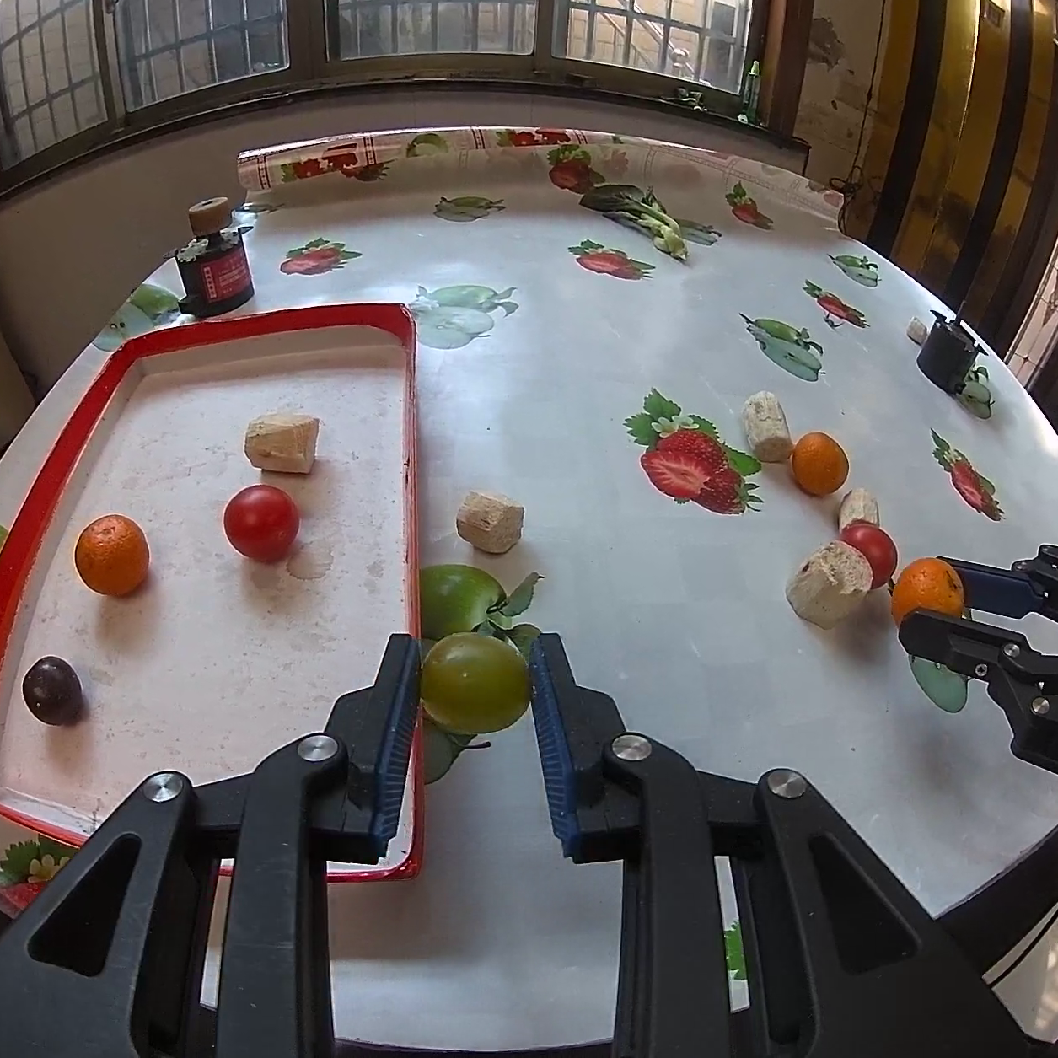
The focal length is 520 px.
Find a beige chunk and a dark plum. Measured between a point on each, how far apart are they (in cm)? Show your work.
Beige chunk: at (281, 441), depth ≈ 22.4 cm
Dark plum: at (52, 690), depth ≈ 14.5 cm
Difference in the image plane ≈ 12.7 cm
Depth difference = 22.4 - 14.5 = 7.9 cm
Total distance = sqrt(difference in the image plane^2 + depth difference^2) = sqrt(12.7^2 + 7.9^2) = 15.0 cm
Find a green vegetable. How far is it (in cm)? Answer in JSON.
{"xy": [640, 213], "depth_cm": 48.3}
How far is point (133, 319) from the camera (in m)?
0.33
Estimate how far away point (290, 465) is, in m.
0.23
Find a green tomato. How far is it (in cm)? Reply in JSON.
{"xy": [475, 681], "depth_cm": 11.7}
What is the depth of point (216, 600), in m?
0.20
